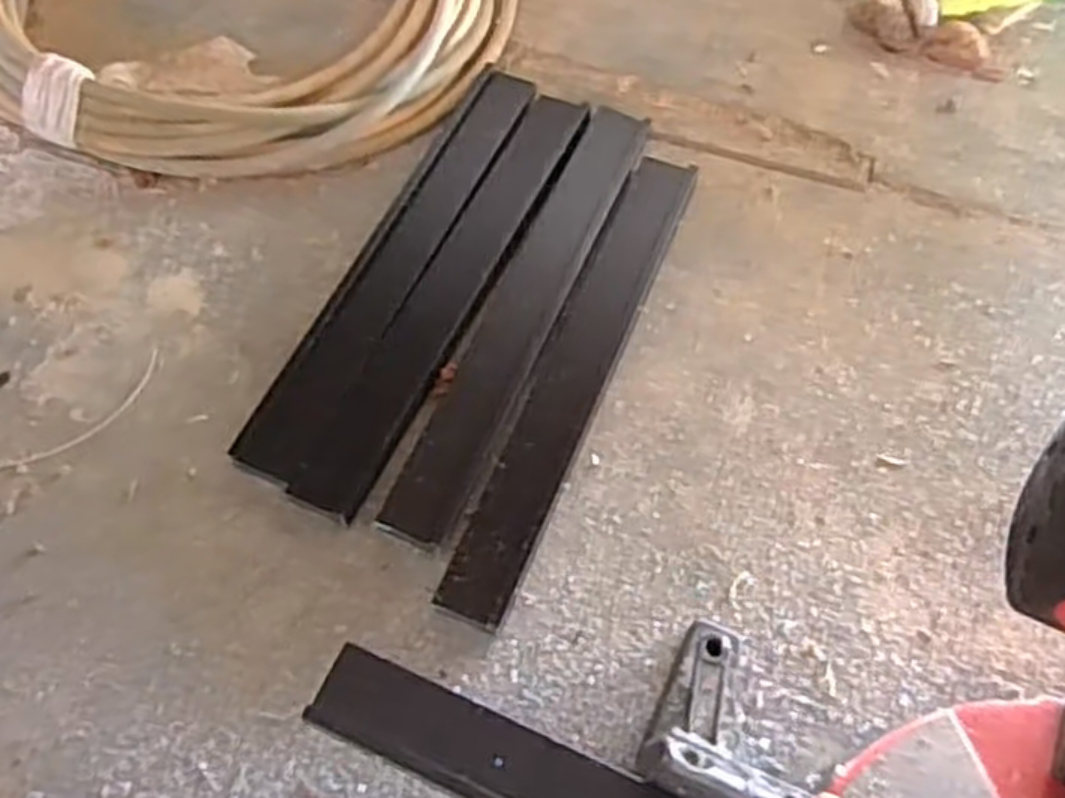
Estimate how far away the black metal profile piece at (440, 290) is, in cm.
75.1
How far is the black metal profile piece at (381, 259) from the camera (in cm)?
76.4
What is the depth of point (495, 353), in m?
0.733
